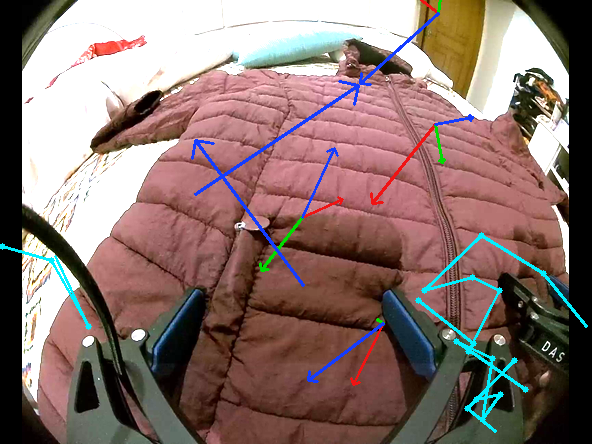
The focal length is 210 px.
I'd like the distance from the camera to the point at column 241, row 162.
14.3 cm
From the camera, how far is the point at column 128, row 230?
10.0 cm
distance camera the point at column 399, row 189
14.0 cm
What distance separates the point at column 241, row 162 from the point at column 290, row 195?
4.5 cm
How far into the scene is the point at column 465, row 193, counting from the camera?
13.8 cm
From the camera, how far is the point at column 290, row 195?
13.4 cm
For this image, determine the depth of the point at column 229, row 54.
63.4 cm
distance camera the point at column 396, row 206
13.0 cm
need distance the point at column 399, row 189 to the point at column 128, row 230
18.5 cm
